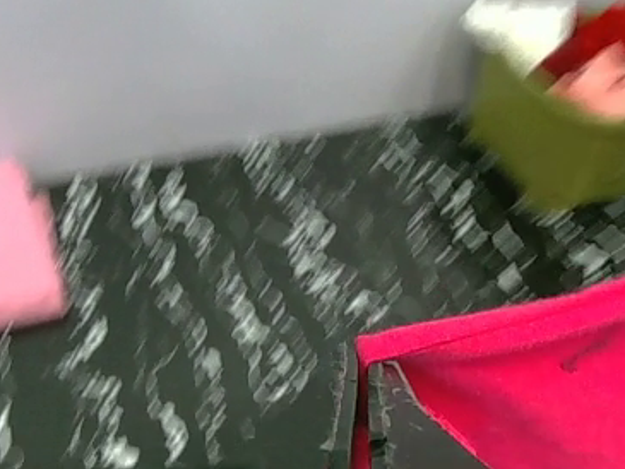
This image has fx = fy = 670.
1. Of the spot at (430,106) and the spot at (213,19), which is a longer way from the camera?
spot at (430,106)
2. Could you check if the spot at (446,314) is closer to the camera than 2000mm? Write 1 for yes and 0 for no.
1
3. The spot at (399,64) is how far from the spot at (446,314), in millimetres? A rough figure will do. Just the number.
396
4. Which has more distance from the camera: the spot at (48,238) or the spot at (399,64)?
spot at (399,64)
5. Find out if the spot at (202,106) is farther than 540mm from the camera
Write 1 for yes and 0 for no.
1
6. In the actual world, the spot at (449,106) is how far from the spot at (202,106), in millimetres? A rough figure will do. Just the number.
401
7. Work out how far the spot at (48,238) is from the spot at (213,19). Report lengths in millimetres. A rough figure will do. Just the number.
315
